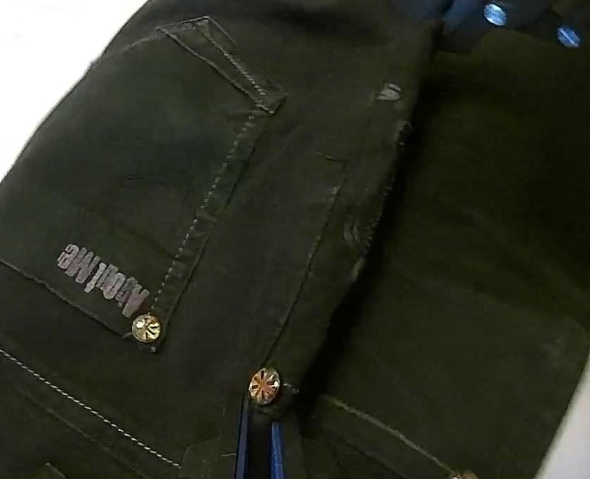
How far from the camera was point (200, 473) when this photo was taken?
0.079 metres

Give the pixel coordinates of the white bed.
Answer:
(3,27)

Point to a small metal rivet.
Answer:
(145,326)

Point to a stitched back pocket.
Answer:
(165, 160)

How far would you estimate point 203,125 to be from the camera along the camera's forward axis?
0.163 meters

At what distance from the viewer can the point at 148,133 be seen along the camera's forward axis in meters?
0.162

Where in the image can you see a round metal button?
(264,385)

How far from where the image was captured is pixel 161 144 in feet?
0.529
